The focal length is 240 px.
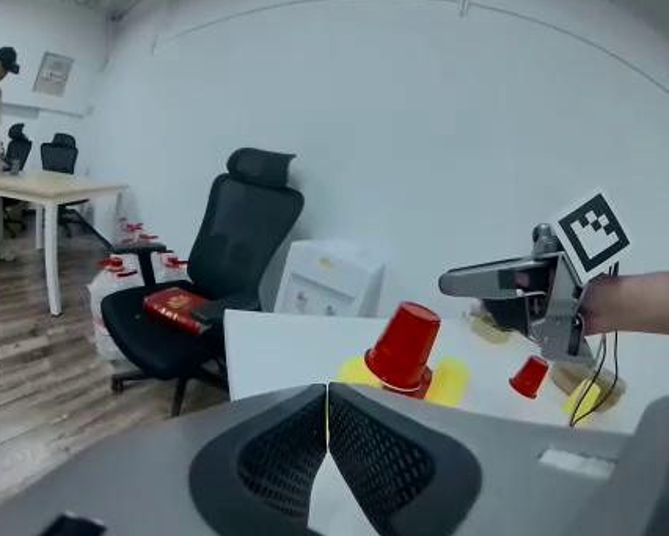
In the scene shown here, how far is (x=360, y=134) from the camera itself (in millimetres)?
970

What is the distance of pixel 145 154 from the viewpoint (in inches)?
61.70

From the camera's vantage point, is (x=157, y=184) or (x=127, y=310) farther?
(x=157, y=184)

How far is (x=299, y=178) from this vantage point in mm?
1099

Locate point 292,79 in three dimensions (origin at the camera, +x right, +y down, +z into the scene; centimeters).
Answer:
(-21.5, -99.8, 104.1)

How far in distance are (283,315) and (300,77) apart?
1.22 meters

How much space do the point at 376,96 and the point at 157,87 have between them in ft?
6.52

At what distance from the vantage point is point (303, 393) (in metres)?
0.10

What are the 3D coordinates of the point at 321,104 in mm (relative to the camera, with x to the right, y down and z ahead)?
(-61, -794, 1011)

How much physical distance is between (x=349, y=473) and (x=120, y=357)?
4.796 ft

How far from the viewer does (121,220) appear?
142.7 centimetres

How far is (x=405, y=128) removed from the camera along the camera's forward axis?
0.90 m

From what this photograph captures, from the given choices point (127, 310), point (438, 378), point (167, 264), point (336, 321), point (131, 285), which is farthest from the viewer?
point (167, 264)

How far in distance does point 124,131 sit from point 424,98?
2.72 meters

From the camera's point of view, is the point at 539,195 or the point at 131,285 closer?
the point at 539,195

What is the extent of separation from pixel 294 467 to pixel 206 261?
1.13 m

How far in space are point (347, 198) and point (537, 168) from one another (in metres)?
0.81

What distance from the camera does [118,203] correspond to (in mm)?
1614

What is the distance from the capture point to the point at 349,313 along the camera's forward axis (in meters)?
0.78

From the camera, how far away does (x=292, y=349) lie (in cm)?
38.0

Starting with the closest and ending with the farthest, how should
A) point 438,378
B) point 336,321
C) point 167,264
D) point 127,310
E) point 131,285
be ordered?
point 438,378
point 336,321
point 127,310
point 131,285
point 167,264

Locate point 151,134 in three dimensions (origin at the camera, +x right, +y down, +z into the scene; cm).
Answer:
(-152.6, -111.5, 151.6)
